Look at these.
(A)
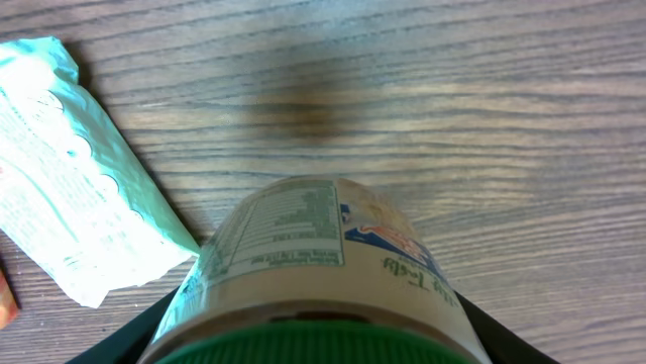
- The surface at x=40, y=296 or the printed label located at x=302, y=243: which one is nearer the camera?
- the printed label located at x=302, y=243
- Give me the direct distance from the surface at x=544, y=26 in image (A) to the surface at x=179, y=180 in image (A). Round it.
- about 0.19 metres
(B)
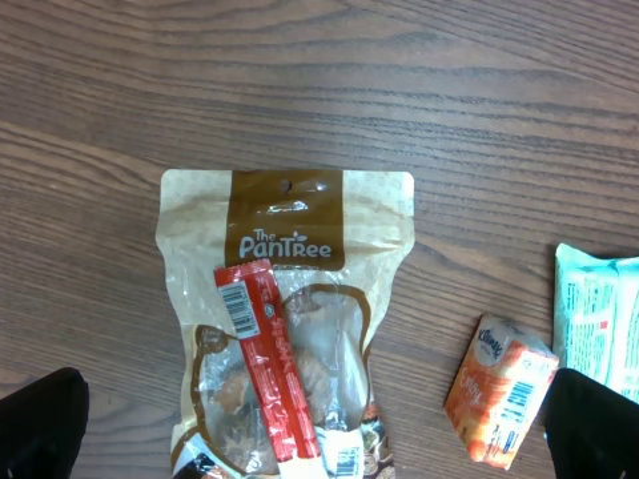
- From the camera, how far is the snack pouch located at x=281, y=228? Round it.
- about 0.26 metres
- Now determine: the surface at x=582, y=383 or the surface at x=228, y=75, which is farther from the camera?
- the surface at x=228, y=75
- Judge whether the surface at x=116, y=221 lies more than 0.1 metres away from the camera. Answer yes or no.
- yes
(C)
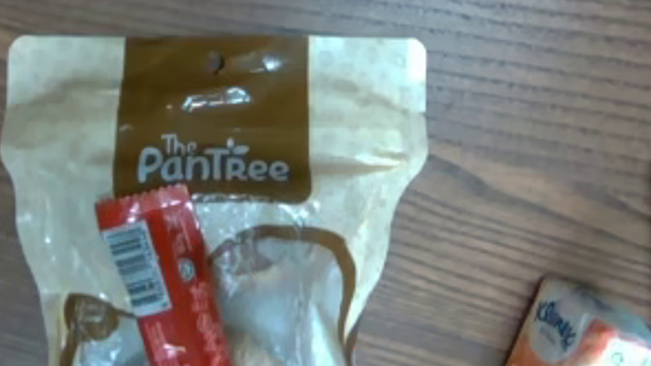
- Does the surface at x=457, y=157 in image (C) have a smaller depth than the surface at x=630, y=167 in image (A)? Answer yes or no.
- no
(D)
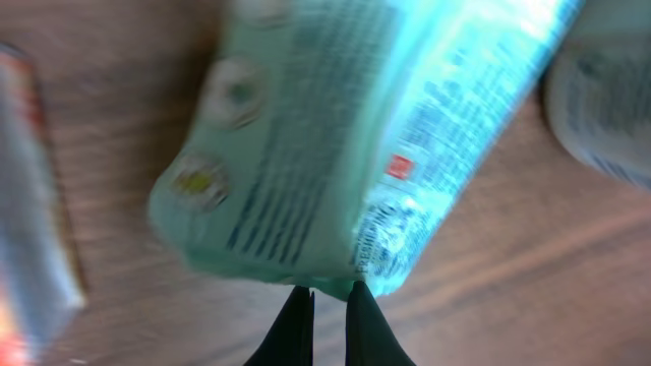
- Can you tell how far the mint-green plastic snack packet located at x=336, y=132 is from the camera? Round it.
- about 0.08 metres
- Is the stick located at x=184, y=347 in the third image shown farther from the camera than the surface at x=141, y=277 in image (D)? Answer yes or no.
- yes
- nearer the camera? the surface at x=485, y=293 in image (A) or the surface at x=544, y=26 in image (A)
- the surface at x=544, y=26 in image (A)
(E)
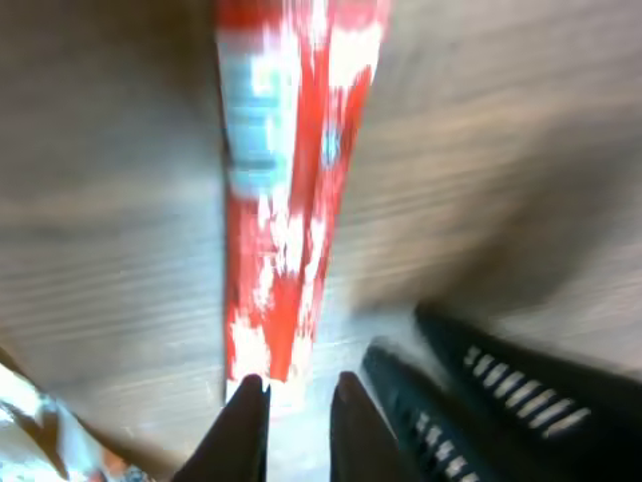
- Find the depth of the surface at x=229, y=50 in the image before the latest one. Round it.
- about 0.07 metres
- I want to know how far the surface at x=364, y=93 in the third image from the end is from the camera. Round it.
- about 0.27 metres
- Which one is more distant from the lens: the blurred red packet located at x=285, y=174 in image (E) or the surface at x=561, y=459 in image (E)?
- the surface at x=561, y=459 in image (E)
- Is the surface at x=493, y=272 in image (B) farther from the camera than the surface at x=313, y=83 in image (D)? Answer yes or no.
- yes
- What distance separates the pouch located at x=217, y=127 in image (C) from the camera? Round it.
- about 0.26 metres
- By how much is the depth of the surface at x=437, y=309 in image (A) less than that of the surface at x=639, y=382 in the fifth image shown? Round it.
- 0.07 metres
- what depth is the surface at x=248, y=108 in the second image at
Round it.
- about 0.26 metres
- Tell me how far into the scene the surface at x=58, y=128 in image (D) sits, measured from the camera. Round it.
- about 0.08 metres
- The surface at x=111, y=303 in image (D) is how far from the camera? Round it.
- about 0.11 metres
